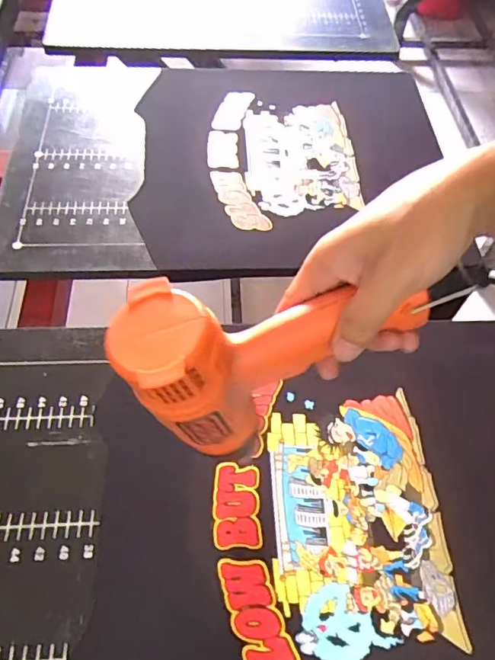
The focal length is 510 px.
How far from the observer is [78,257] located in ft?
1.939

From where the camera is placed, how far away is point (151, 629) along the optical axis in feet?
1.307

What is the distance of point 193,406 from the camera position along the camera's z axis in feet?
0.971

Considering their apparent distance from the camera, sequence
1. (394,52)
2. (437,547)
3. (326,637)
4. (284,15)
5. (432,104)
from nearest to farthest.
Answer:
(326,637), (437,547), (394,52), (284,15), (432,104)

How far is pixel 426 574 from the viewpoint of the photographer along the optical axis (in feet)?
1.423

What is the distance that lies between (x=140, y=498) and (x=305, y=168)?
0.482 meters

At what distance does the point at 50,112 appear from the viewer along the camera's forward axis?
74.4 cm

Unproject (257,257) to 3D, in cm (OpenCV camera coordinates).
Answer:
(1.2, -8.7, 60.7)

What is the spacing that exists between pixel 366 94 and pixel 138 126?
36.0 centimetres

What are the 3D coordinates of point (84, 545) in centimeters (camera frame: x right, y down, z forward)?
(-13.8, 18.3, 43.0)

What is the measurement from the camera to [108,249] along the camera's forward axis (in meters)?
0.603

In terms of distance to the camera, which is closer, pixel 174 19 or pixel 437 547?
pixel 437 547

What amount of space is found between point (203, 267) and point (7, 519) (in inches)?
12.93

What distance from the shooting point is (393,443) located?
0.493 m

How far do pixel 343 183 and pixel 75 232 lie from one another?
35.7cm

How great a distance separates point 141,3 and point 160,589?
1.342 meters

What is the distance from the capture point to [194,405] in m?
0.296

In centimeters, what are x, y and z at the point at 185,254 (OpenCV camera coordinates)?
(-7.4, -9.0, 60.7)

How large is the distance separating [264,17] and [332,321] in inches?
46.40

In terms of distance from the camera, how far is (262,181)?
26.97 inches

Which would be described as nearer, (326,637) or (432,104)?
(326,637)

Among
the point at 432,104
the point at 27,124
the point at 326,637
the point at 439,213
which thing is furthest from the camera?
the point at 432,104

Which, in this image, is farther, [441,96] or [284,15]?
[441,96]
